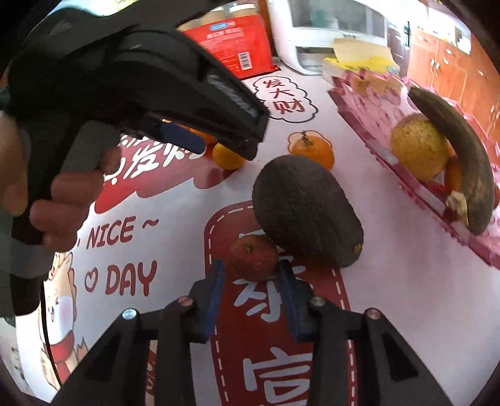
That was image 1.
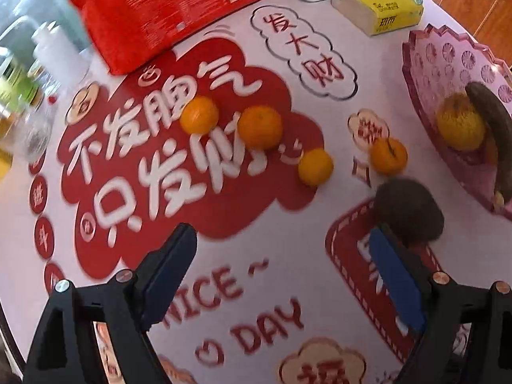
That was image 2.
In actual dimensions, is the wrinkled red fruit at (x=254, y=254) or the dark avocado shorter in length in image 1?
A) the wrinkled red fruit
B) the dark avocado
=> A) the wrinkled red fruit
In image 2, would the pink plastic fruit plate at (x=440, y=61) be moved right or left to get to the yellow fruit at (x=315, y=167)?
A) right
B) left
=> B) left
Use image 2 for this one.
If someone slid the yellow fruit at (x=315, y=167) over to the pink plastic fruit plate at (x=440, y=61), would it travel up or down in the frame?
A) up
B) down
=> A) up
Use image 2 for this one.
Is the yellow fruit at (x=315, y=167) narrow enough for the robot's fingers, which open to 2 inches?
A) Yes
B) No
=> A) Yes
